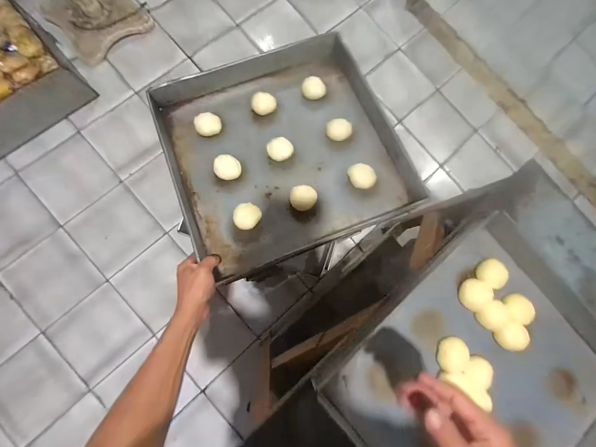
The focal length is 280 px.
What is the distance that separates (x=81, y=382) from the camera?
3.720ft

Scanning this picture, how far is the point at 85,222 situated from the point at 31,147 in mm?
452

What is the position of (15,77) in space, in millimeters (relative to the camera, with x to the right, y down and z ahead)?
(-1118, -580, 1096)

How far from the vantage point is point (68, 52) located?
126.7cm

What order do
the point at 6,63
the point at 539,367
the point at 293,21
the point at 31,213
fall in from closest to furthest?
the point at 539,367
the point at 6,63
the point at 31,213
the point at 293,21

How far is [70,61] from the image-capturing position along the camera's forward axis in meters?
1.257

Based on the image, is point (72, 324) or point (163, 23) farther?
point (163, 23)

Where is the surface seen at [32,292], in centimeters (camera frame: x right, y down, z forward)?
(-105.3, 27.4, 109.8)

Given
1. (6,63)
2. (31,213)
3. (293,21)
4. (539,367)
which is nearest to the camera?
(539,367)

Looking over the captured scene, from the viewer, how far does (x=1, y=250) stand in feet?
4.095

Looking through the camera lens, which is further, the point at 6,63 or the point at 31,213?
the point at 31,213

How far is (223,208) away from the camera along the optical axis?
58.4 centimetres

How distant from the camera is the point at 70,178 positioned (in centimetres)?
123.3

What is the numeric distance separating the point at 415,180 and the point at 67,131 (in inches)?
62.55

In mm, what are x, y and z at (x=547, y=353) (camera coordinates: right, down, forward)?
(502, 261, 556)

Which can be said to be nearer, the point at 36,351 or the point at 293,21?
the point at 36,351

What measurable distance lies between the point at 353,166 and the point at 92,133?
1172mm

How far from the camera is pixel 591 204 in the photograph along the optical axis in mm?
1538

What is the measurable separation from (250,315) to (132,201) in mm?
756

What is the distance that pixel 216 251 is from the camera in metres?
0.565

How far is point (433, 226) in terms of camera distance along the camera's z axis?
789mm

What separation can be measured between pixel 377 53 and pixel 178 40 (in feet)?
3.507

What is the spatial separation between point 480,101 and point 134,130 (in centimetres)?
175.1
